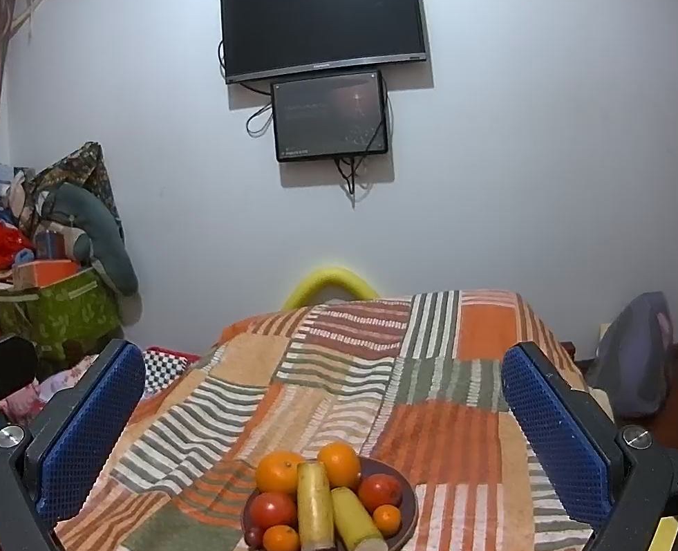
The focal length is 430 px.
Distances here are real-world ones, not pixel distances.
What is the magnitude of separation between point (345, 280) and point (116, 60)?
4.390ft

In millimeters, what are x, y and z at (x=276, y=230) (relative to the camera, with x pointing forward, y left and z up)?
(1583, 235, 166)

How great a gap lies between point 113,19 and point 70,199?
818 mm

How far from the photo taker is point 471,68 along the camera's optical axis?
51.75 inches

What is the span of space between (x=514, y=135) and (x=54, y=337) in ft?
6.012

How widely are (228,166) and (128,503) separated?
1.314 metres

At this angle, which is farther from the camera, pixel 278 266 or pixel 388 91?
pixel 278 266

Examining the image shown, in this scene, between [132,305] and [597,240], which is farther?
[132,305]

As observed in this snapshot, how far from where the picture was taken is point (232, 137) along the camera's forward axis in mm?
1506

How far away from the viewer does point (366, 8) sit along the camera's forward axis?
4.080ft

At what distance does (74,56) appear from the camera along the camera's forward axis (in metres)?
1.493

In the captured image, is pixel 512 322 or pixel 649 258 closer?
pixel 512 322

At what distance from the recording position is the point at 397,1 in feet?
4.015

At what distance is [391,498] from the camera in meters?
0.419

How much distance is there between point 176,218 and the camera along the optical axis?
1.628m

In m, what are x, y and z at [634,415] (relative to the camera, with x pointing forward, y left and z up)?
(1.243, -1.082, -0.547)

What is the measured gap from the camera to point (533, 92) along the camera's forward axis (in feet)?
4.270
